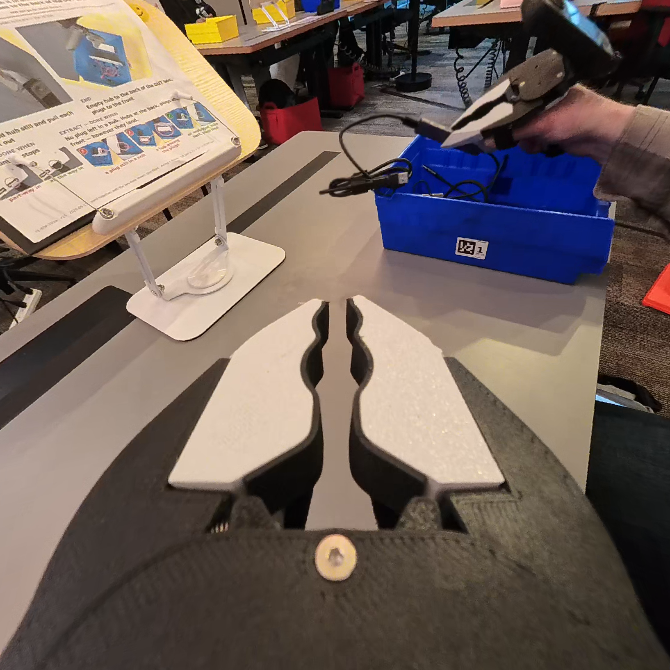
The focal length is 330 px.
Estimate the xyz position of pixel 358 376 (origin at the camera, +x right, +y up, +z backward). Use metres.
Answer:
(0.008, -0.013, -0.107)

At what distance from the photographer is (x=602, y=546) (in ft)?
0.177

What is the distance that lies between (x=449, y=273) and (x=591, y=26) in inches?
11.45

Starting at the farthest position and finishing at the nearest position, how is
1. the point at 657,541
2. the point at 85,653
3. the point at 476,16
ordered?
the point at 476,16, the point at 657,541, the point at 85,653

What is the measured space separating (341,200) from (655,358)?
3.930 feet

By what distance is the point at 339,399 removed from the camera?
365mm

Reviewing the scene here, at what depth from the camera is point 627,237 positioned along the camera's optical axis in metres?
1.498

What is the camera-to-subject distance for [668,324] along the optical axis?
3.853ft

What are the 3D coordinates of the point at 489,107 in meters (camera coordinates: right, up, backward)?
(0.209, 0.307, -0.435)

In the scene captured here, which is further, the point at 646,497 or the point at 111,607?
the point at 646,497

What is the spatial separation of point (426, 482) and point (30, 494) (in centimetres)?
44.7

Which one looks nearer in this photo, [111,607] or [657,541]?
[111,607]

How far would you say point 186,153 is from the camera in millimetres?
402

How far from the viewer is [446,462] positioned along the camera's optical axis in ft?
0.219

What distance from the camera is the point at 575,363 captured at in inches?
13.94

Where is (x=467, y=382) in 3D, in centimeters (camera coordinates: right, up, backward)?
(3.5, -1.2, -8.6)

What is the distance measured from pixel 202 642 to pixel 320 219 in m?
0.625

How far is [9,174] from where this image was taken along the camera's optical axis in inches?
12.34

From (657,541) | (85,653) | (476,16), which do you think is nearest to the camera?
(85,653)

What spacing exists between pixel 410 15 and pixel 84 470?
4.863 meters

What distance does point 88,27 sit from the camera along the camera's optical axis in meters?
0.376

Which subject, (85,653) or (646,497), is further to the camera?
(646,497)

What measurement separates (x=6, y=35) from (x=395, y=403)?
0.537 metres
